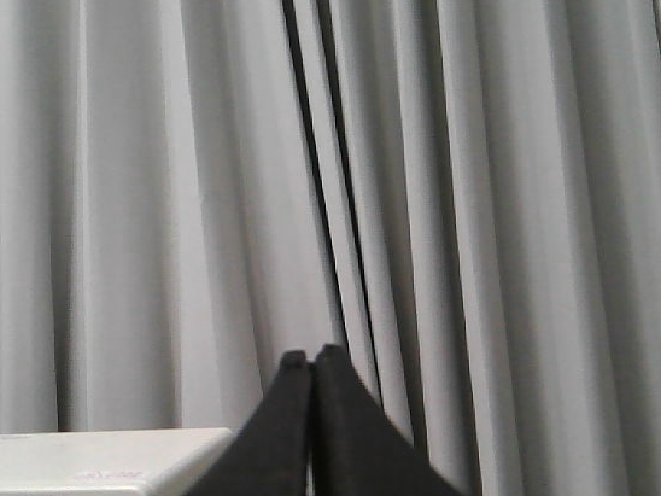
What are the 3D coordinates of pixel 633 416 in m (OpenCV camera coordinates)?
(0.361, 0.200, 0.722)

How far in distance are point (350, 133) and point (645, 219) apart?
37.9 centimetres

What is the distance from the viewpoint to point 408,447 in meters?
0.08

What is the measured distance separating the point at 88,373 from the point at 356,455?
0.78 m

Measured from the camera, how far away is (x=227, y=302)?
775 mm

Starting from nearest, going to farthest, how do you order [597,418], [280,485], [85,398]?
[280,485], [597,418], [85,398]

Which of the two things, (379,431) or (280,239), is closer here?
(379,431)

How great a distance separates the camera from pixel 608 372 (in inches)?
28.53

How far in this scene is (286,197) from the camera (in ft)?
2.64

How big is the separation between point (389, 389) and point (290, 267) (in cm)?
20.6

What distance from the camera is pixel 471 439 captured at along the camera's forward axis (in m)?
0.76

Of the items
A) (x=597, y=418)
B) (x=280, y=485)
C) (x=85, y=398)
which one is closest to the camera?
(x=280, y=485)

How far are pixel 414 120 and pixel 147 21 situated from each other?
42.1cm

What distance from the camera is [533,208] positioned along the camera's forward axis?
751 mm

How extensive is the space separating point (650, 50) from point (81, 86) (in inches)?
28.96

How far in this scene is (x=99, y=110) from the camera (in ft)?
2.70

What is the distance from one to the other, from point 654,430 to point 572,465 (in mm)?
104

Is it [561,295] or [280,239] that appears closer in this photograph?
[561,295]

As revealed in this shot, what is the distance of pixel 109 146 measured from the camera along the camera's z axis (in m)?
0.82

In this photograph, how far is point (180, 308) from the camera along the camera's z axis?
2.616ft

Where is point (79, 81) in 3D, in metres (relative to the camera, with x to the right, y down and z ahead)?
(-0.359, -0.237, 0.836)

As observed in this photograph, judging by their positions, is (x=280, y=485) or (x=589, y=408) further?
(x=589, y=408)

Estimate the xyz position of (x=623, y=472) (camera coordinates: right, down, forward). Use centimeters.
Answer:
(34.3, 26.2, 71.2)
